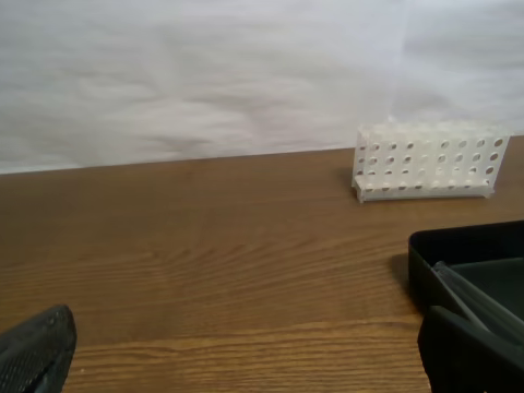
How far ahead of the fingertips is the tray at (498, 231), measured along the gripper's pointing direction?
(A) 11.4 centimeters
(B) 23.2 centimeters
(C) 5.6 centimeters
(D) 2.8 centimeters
B

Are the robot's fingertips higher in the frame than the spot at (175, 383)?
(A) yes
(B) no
A

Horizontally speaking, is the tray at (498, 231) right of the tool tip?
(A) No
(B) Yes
B

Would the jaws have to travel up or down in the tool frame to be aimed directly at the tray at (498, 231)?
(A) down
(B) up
A

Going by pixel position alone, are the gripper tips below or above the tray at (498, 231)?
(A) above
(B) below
B

